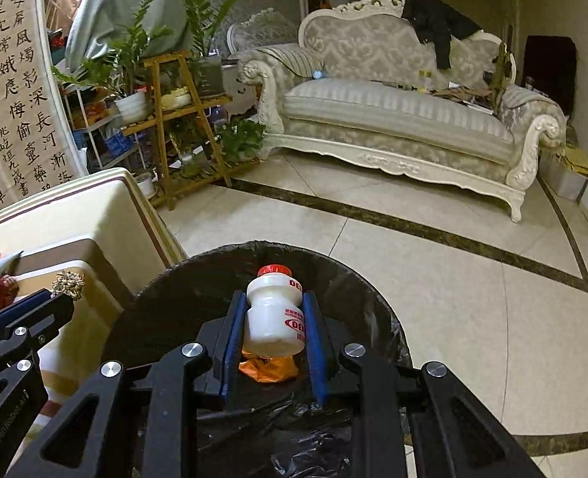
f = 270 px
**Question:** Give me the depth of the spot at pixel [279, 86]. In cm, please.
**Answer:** 130.6 cm

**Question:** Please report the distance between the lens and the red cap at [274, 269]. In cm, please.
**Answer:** 12.1 cm

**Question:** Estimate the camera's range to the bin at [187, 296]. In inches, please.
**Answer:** 11.3 in

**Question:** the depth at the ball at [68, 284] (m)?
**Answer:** 0.119 m

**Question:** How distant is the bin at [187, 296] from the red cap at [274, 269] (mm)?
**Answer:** 208 mm

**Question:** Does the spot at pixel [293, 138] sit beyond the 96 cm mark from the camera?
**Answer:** yes

